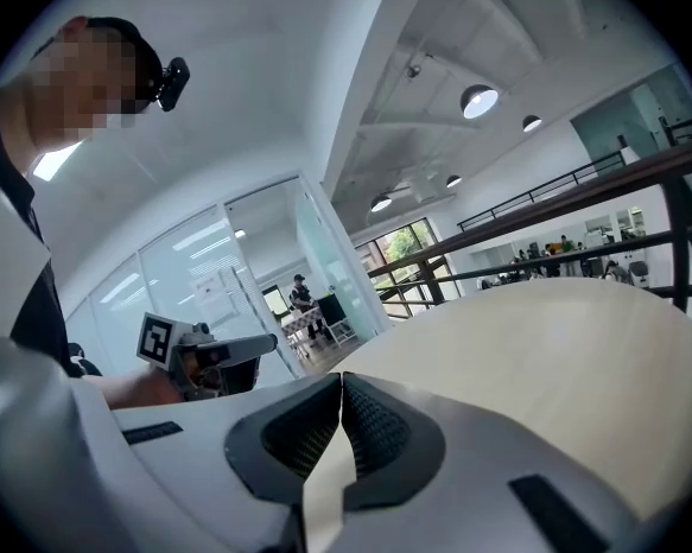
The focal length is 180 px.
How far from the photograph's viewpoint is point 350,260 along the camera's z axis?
6.042 feet

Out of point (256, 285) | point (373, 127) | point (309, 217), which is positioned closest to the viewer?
point (256, 285)

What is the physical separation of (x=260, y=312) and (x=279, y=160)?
1.667 meters

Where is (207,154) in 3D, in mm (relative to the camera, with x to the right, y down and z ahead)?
(-1620, -1442, 1555)

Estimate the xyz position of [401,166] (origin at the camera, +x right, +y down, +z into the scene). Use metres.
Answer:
(1.636, -3.226, 4.695)

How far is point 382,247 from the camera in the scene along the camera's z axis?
5.977 meters

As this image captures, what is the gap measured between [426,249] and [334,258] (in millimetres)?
1108

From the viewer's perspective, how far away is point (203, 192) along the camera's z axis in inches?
60.37

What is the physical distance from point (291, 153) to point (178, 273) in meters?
1.775

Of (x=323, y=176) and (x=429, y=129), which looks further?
(x=429, y=129)

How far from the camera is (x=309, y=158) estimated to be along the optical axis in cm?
184.7

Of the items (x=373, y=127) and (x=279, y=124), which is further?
(x=373, y=127)

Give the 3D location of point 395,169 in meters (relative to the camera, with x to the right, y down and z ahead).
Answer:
(1.442, -3.112, 4.672)

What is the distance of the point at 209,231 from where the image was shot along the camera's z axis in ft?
4.993

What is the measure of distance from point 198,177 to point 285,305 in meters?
3.430

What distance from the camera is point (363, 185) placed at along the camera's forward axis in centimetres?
457.4

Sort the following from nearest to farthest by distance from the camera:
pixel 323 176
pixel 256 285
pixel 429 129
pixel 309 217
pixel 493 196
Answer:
pixel 256 285
pixel 323 176
pixel 309 217
pixel 429 129
pixel 493 196

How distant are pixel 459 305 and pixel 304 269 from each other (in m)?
3.828

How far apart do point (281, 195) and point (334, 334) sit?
242.0 cm

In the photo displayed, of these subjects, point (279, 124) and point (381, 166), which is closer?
point (279, 124)

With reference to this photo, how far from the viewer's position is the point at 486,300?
568 mm

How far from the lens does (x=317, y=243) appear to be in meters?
2.337

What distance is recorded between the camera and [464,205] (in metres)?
5.846
